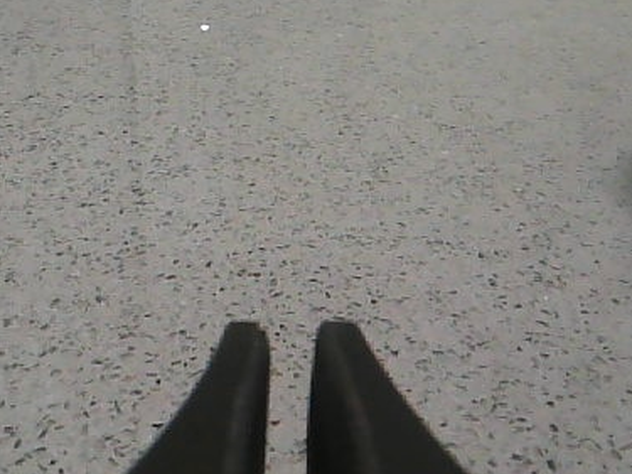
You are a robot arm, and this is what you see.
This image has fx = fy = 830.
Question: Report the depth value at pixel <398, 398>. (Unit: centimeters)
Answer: 9.4 cm

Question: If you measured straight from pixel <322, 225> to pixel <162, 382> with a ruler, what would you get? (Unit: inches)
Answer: 3.5 in

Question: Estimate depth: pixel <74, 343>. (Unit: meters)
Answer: 0.225 m

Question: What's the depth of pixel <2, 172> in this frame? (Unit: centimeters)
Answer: 29.5 cm

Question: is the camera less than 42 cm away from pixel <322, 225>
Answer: yep

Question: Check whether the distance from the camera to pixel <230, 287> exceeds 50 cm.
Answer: nope

